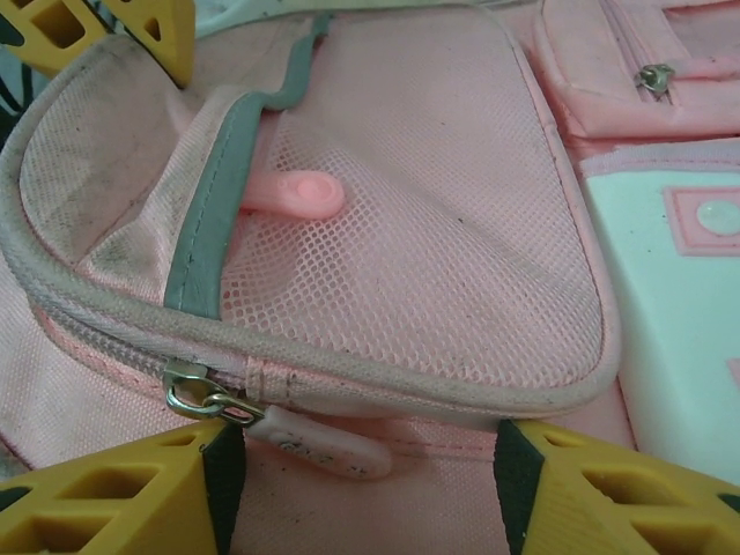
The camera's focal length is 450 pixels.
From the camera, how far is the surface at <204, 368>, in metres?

Roughly 0.080 m.

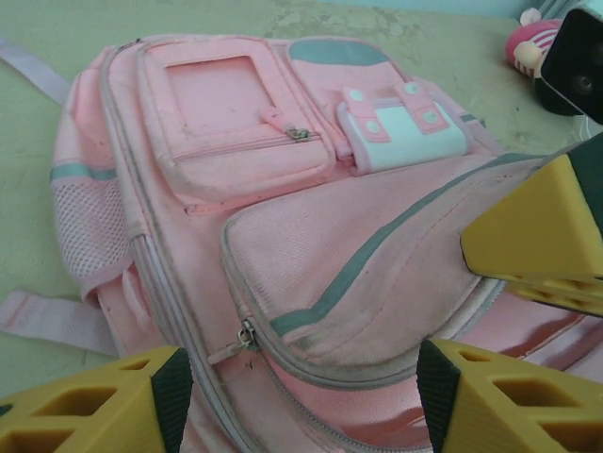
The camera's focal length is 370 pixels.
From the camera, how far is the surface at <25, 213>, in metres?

Roughly 0.264 m.

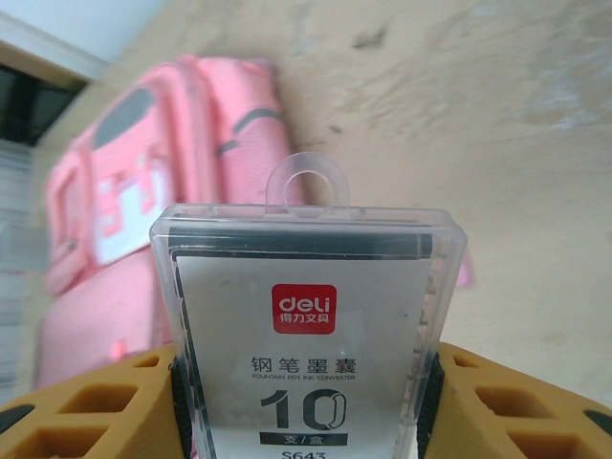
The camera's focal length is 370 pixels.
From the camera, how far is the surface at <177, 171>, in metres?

Roughly 0.311 m.

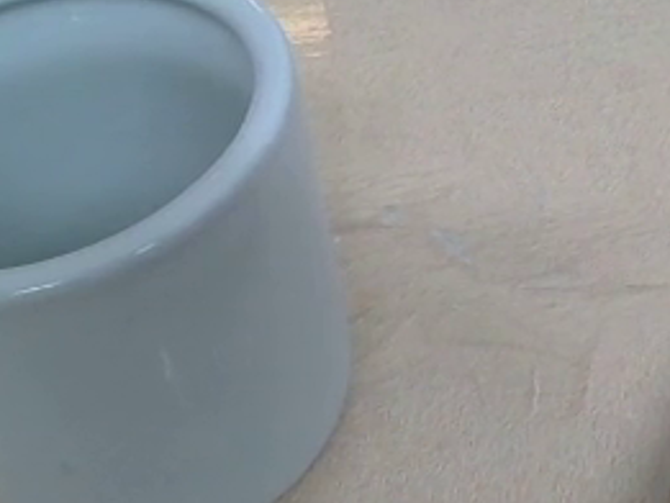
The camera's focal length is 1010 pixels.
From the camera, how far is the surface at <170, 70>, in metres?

Roughly 0.167 m.

